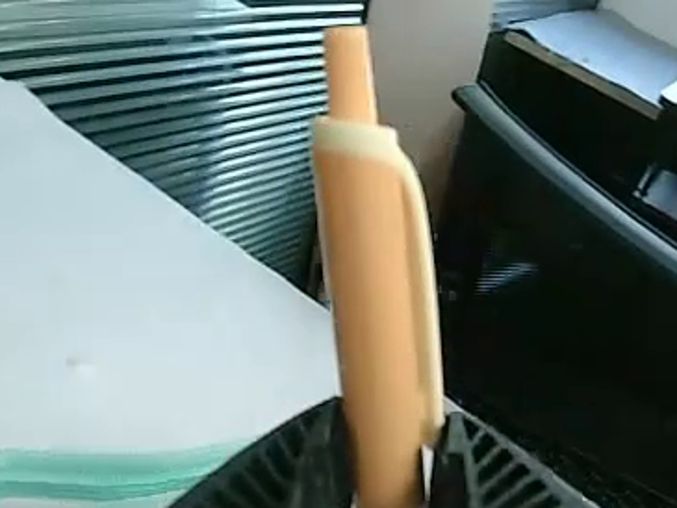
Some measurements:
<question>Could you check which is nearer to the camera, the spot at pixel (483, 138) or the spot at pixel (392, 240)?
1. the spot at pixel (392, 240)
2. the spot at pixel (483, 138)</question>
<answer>1</answer>
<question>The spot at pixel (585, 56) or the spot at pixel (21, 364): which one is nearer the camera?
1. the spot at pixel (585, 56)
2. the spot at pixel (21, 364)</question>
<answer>2</answer>
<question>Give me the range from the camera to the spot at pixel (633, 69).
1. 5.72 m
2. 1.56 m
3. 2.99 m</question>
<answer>2</answer>
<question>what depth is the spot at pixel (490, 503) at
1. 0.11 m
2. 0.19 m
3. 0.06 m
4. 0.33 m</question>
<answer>1</answer>
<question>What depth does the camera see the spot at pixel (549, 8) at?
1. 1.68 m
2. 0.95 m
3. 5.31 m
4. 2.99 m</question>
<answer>1</answer>
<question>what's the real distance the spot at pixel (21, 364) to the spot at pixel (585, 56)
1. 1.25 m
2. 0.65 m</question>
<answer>1</answer>
